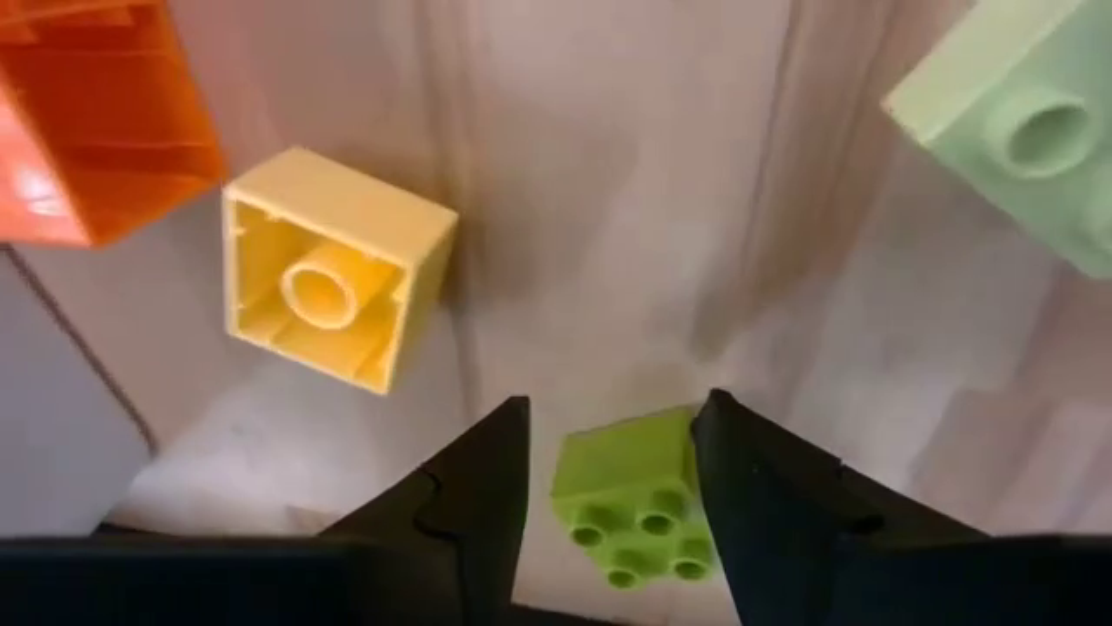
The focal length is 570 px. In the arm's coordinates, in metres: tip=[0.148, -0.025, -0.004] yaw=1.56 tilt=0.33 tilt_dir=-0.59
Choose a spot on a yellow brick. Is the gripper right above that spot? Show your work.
Yellow brick: pixel (334, 270)
Spot straight below the gripper: (621, 366)
Error right in the picture ≈ -0.046 m
Error up in the picture ≈ 0.033 m
Picture right, in the arm's axes = (cos(yaw), sin(yaw)) = (cos(1.56), sin(1.56)) = (0.011, 1.000)
Picture up, in the arm's axes = (-sin(yaw), cos(yaw)) = (-1.000, 0.011)
Move = error right × picture right + error up × picture up = -0.046 × (0.011, 1.000) + 0.033 × (-1.000, 0.011) = (-0.034, -0.046) m
New position = tip + move = (0.148, -0.025) + (-0.034, -0.046) = (0.114, -0.071) m
Length of the move = √((-0.034)² + (-0.046)²) = 0.057 m
Lined up (within 0.02 m)? 0.057 ≥ 0.02, so no
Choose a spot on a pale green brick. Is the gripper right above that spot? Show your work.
Pale green brick: pixel (1025, 129)
Spot straight below the gripper: (621, 366)
Error right in the picture ≈ 0.044 m
Error up in the picture ≈ 0.060 m
Picture right, in the arm's axes = (cos(yaw), sin(yaw)) = (cos(1.56), sin(1.56)) = (0.011, 1.000)
Picture up, in the arm's axes = (-sin(yaw), cos(yaw)) = (-1.000, 0.011)
Move = error right × picture right + error up × picture up = 0.044 × (0.011, 1.000) + 0.060 × (-1.000, 0.011) = (-0.060, 0.045) m
New position = tip + move = (0.148, -0.025) + (-0.060, 0.045) = (0.088, 0.020) m
Length of the move = √((-0.060)² + 0.045²) = 0.075 m
Lined up (within 0.02 m)? 0.075 ≥ 0.02, so no
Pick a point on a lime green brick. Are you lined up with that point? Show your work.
Lime green brick: pixel (635, 505)
Spot straight below the gripper: (621, 366)
Error right in the picture ≈ 0.006 m
Error up in the picture ≈ -0.019 m
Picture right, in the arm's axes = (cos(yaw), sin(yaw)) = (cos(1.56), sin(1.56)) = (0.011, 1.000)
Picture up, in the arm's axes = (-sin(yaw), cos(yaw)) = (-1.000, 0.011)
Move = error right × picture right + error up × picture up = 0.006 × (0.011, 1.000) + (-0.019) × (-1.000, 0.011) = (0.019, 0.006) m
New position = tip + move = (0.148, -0.025) + (0.019, 0.006) = (0.167, -0.019) m
Length of the move = √(0.019² + 0.006²) = 0.01992 m
Lined up (within 0.02 m)? 0.01992 < 0.02, so yes
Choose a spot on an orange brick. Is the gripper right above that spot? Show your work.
Orange brick: pixel (96, 113)
Spot straight below the gripper: (621, 366)
Error right in the picture ≈ -0.082 m
Error up in the picture ≈ 0.055 m
Picture right, in the arm's axes = (cos(yaw), sin(yaw)) = (cos(1.56), sin(1.56)) = (0.011, 1.000)
Picture up, in the arm's axes = (-sin(yaw), cos(yaw)) = (-1.000, 0.011)
Move = error right × picture right + error up × picture up = -0.082 × (0.011, 1.000) + 0.055 × (-1.000, 0.011) = (-0.056, -0.081) m
New position = tip + move = (0.148, -0.025) + (-0.056, -0.081) = (0.092, -0.106) m
Length of the move = √((-0.056)² + (-0.081)²) = 0.098 m
Lined up (within 0.02 m)? 0.098 ≥ 0.02, so no
